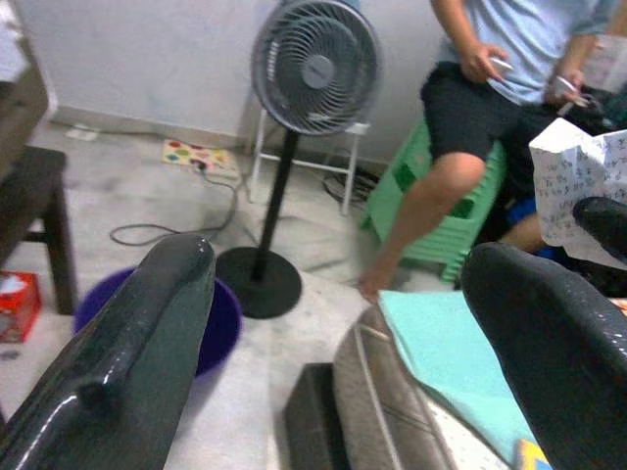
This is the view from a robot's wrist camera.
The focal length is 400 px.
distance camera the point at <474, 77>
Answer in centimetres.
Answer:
approx. 108.4 centimetres
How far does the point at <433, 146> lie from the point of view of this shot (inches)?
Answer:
approx. 41.4 inches
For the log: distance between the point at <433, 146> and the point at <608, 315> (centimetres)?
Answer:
approx. 105.1 centimetres
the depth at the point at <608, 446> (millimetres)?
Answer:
approx. 61 millimetres
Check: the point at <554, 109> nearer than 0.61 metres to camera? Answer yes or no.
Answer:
no
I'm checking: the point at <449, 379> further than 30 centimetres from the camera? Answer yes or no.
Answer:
yes
